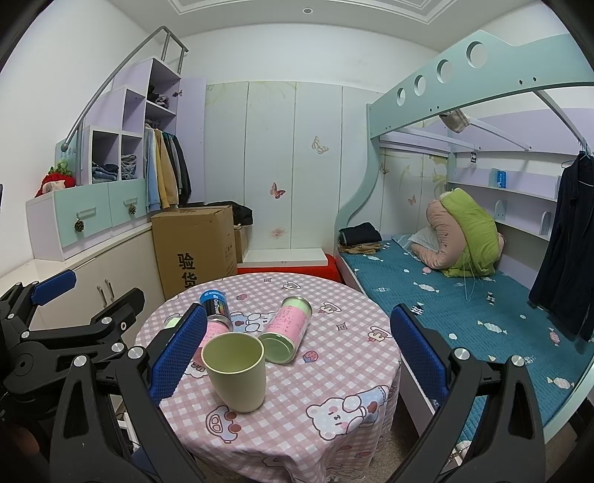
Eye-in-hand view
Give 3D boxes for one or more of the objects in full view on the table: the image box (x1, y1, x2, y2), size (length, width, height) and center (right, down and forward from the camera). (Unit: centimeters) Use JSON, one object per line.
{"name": "light green cup", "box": [202, 332, 266, 413], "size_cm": [7.8, 7.3, 10.3], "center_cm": [-7.9, 18.1, 25.7]}

